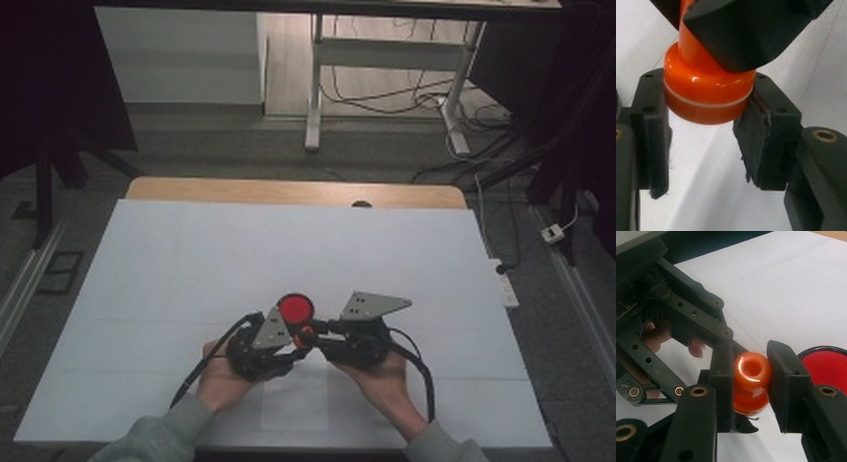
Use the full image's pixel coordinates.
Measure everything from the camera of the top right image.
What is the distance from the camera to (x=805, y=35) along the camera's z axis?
0.652 feet

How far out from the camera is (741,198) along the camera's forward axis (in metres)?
0.138

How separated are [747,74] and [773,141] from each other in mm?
22

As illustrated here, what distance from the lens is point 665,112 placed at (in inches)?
3.38

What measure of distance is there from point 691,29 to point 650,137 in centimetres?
3.2

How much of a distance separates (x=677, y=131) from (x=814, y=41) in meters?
0.110

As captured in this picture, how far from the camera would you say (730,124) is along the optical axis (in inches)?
6.22

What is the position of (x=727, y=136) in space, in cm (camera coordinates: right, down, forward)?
(-0.3, 1.1, 15.5)

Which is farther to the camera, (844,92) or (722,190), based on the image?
(844,92)

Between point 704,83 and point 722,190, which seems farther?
point 722,190

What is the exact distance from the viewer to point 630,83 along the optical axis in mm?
168

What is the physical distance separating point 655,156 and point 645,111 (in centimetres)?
1.4

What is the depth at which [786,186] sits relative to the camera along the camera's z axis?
0.290 ft

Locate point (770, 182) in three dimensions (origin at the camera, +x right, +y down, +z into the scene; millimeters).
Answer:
(12, 21, 91)

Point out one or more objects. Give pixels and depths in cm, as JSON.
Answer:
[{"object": "stamp", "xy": [708, 84], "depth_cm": 8.5}]

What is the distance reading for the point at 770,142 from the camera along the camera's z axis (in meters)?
0.085

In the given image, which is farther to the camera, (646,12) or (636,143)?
(646,12)

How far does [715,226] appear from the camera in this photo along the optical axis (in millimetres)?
130
